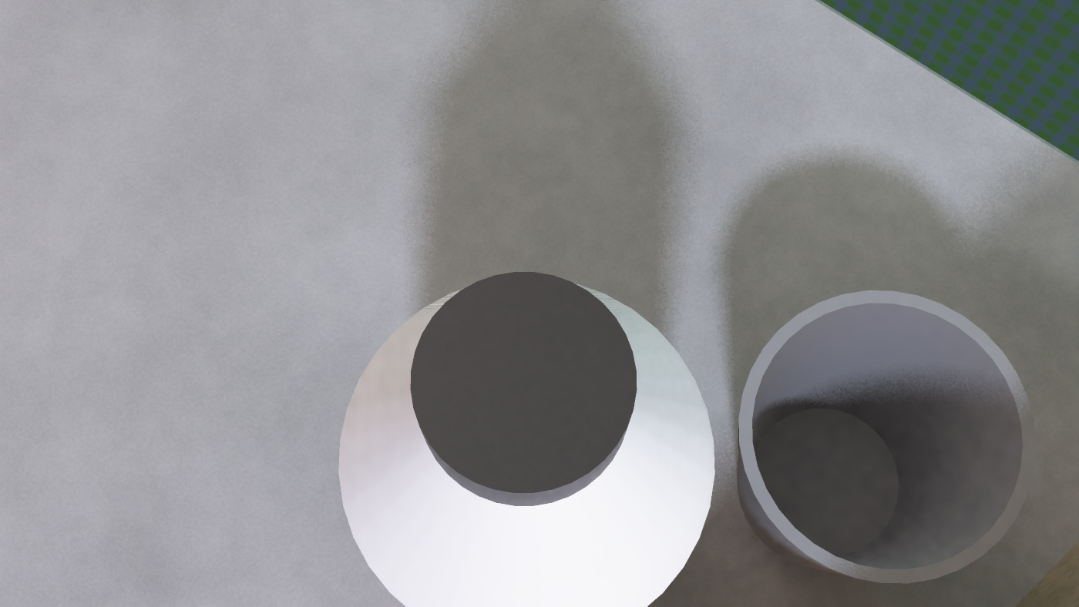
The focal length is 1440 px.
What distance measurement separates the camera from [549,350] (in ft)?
0.630

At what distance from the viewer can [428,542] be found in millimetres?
227

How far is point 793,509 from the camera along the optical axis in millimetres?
389

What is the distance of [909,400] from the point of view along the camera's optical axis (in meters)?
0.369

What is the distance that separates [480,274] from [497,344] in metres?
0.219

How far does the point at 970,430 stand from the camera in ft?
1.135

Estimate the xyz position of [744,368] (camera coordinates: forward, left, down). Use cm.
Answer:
(40.3, -5.7, 1.8)

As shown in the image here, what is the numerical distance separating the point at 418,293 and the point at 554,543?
0.198m

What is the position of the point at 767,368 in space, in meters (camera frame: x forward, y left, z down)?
(0.325, -0.051, 0.015)

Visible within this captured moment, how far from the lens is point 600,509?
217mm

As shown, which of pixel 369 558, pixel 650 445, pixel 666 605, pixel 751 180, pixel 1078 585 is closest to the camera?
pixel 650 445

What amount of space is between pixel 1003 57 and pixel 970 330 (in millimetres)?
407

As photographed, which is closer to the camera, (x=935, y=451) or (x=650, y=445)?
(x=650, y=445)

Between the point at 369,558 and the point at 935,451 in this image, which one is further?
the point at 935,451

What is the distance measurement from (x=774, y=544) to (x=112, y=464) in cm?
18.0

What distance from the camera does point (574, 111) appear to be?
0.424m

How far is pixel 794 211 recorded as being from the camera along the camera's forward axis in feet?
1.364
